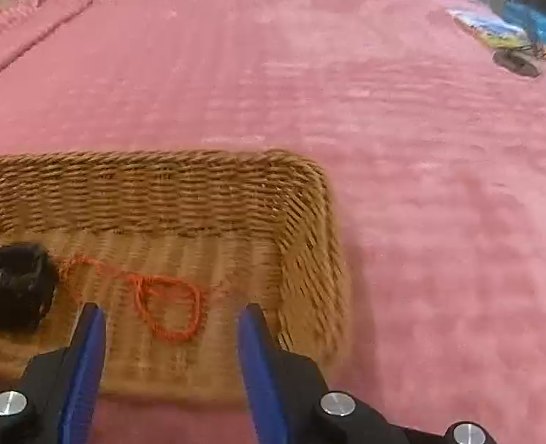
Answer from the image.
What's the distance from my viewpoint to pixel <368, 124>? 0.487 meters
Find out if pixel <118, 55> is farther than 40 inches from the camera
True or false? false
